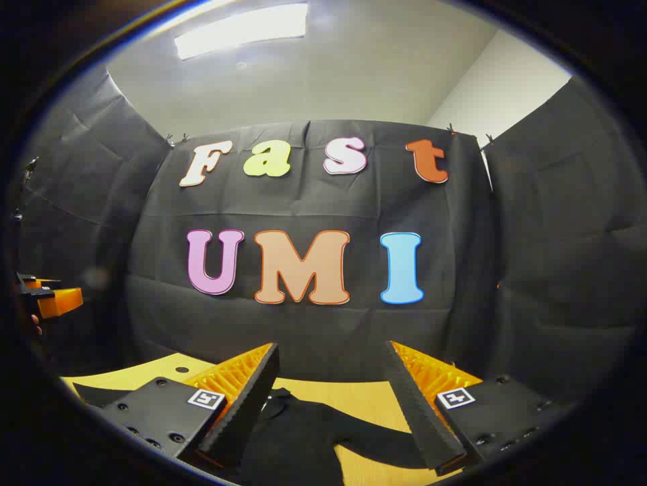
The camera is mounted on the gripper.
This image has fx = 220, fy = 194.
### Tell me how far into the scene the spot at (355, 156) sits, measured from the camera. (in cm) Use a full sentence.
The spot at (355, 156) sits 100.8 centimeters from the camera.

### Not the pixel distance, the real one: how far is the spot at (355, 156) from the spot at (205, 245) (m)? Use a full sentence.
In the real scene, the spot at (355, 156) and the spot at (205, 245) are separated by 0.830 meters, point to point.

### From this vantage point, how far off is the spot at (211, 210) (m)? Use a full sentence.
The range from the camera to the spot at (211, 210) is 0.918 meters.

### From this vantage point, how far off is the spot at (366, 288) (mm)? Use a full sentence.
The spot at (366, 288) is at a depth of 814 millimeters.

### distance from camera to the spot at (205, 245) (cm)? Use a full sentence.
Looking through the camera, the spot at (205, 245) is about 85.1 centimeters away.

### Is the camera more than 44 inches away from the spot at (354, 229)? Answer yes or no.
no

